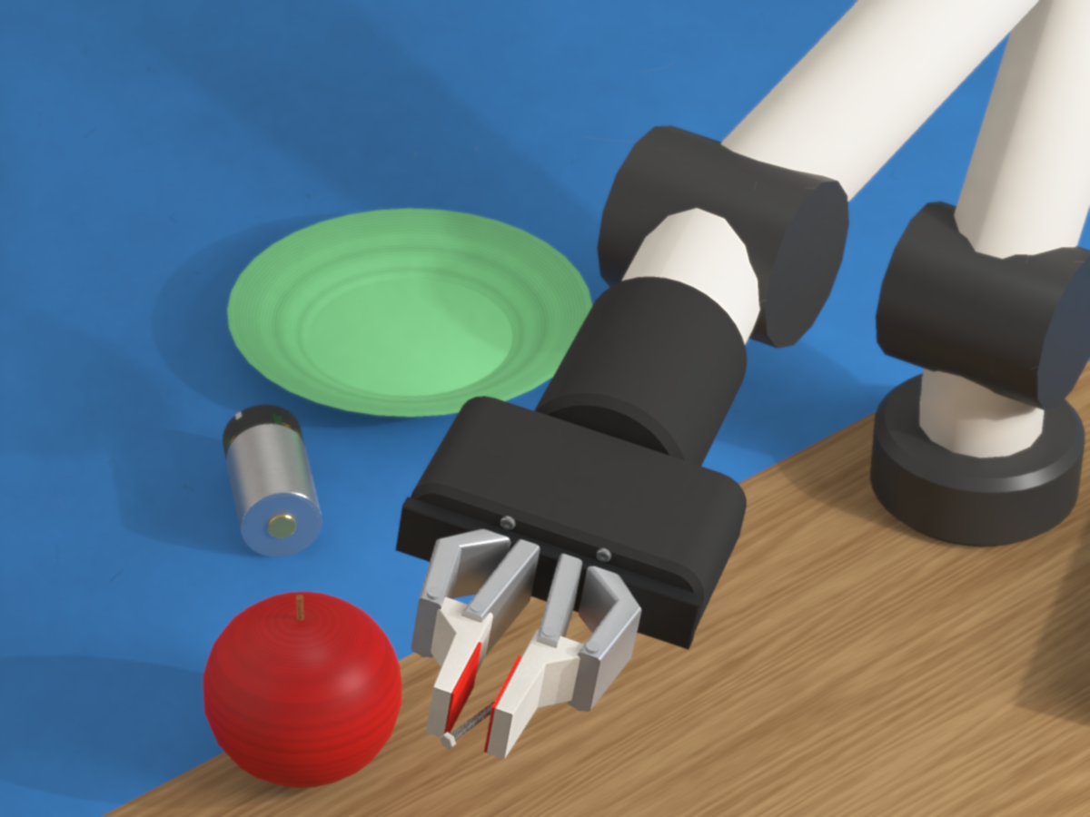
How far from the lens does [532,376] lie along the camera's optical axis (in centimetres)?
159.8

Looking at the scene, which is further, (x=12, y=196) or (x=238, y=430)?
(x=12, y=196)

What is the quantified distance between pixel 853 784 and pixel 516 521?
0.759ft

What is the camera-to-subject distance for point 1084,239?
1719mm

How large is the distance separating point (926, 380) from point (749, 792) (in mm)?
208

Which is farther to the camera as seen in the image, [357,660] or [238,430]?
[238,430]

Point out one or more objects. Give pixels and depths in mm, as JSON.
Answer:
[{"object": "plate", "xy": [408, 311], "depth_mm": 1657}, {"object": "battery", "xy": [272, 481], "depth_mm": 1508}]

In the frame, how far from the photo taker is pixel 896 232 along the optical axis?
1.721 metres

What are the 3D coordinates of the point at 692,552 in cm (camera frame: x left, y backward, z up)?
(-4.9, -124.8, -4.8)

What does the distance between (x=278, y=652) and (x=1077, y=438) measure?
0.364m

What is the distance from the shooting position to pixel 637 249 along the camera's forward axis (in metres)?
1.394

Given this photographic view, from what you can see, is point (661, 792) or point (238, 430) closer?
point (661, 792)

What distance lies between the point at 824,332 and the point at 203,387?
0.897ft

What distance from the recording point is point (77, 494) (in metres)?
1.554

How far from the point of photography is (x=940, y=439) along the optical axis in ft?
5.017

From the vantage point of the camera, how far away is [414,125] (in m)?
1.789

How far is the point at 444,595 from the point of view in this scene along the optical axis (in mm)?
1225

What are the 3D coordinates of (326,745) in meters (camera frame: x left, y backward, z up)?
(0.080, -1.372, -0.123)
